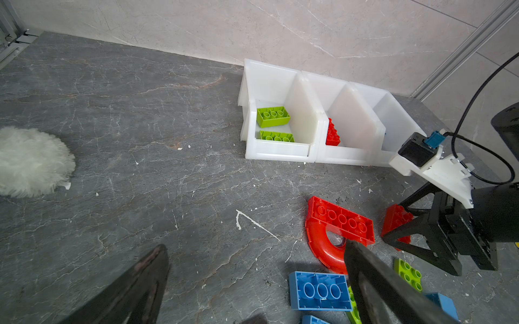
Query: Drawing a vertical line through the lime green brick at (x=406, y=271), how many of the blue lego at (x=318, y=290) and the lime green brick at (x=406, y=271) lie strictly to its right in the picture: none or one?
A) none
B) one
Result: A
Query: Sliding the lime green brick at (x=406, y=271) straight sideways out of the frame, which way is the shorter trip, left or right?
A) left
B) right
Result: B
